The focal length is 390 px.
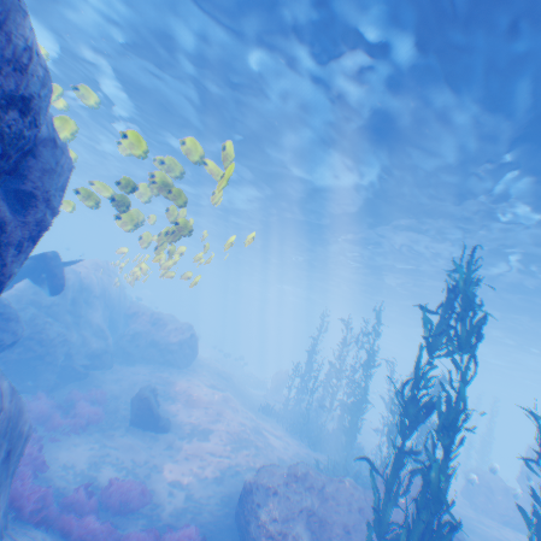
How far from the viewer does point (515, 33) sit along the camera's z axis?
29.4ft

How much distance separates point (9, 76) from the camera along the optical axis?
457cm

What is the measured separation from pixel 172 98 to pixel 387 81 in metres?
10.1

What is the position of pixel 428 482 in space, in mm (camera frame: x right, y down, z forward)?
(3189, 4233, 8426)

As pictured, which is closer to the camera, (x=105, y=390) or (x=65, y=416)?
(x=65, y=416)

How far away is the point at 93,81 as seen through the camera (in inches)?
717

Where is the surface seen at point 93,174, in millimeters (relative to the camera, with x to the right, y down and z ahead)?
(-16517, -9088, 34717)

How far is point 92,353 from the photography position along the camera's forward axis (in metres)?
20.4

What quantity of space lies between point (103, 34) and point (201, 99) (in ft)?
15.0

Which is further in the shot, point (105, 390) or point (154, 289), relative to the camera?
point (154, 289)

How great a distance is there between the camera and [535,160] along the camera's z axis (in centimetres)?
1305

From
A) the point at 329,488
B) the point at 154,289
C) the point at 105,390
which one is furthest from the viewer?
the point at 154,289

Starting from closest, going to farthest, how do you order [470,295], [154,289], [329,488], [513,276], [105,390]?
[470,295], [329,488], [105,390], [513,276], [154,289]

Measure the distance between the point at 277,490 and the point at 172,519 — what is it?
351 cm

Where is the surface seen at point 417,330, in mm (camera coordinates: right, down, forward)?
(18411, 7250, 50046)

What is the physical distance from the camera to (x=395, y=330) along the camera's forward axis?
5597 centimetres

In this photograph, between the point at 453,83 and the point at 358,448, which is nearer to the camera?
the point at 453,83

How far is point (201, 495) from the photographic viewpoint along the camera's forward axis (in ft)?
45.3

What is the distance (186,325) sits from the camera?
25357mm

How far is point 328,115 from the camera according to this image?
47.5ft

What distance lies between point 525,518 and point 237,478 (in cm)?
925

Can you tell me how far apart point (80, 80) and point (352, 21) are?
1500cm

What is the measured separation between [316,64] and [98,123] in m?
16.7
